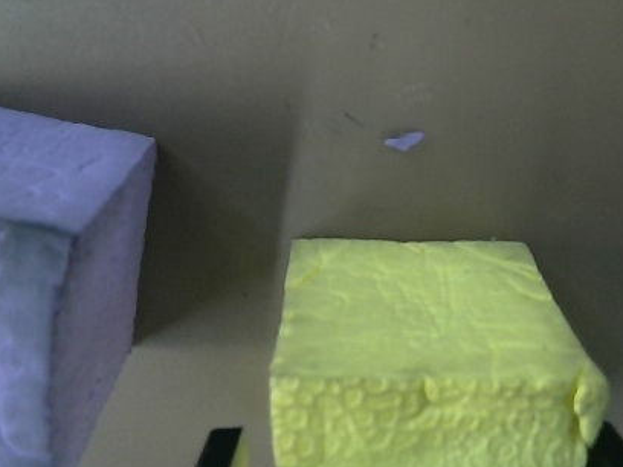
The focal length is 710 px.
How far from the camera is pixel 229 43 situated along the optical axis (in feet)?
0.52

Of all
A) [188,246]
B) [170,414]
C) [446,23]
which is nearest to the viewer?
[446,23]

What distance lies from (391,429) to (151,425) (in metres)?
0.10

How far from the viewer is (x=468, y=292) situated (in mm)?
151

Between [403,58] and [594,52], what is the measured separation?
0.04m

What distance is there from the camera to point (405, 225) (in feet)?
0.57

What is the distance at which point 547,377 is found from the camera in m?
0.12

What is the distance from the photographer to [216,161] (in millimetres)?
170

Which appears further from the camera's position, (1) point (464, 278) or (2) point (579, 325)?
(2) point (579, 325)

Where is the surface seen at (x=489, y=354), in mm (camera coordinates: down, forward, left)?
(22, 128, -32)

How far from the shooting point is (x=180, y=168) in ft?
0.56

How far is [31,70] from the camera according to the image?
6.41 inches

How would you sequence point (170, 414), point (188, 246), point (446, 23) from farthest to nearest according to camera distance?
point (170, 414), point (188, 246), point (446, 23)

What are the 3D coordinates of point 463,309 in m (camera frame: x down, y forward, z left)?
(0.015, 0.144, -0.031)

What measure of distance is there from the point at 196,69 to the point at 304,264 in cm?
5.1

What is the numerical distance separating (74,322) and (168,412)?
7.7 cm

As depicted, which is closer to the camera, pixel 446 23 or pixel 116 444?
pixel 446 23

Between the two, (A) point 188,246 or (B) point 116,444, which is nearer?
(A) point 188,246

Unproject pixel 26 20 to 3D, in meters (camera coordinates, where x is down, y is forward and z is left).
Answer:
(-0.047, 0.158, 0.063)

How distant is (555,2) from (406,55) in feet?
0.12

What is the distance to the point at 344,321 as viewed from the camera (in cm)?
13.9

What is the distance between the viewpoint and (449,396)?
0.12 m

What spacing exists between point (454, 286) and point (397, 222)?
2.7 centimetres
